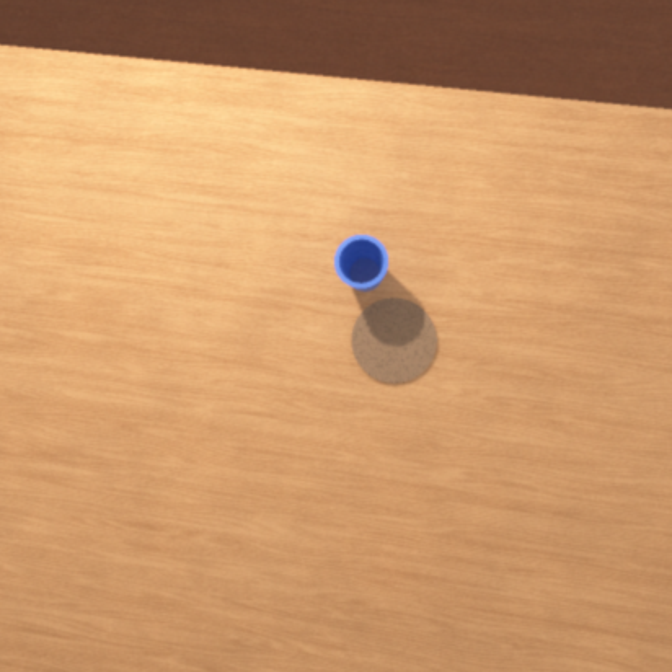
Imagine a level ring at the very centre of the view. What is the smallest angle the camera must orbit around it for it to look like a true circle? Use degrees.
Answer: ~8°
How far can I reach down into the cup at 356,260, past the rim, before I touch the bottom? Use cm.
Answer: ~6.7 centimetres
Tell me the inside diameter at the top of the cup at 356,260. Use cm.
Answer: ~4.8 centimetres
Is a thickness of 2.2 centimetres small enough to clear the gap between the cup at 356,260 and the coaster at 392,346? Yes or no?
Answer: no
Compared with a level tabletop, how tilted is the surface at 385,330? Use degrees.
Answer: ~0°
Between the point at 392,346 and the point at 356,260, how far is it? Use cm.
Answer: ~10.6 centimetres
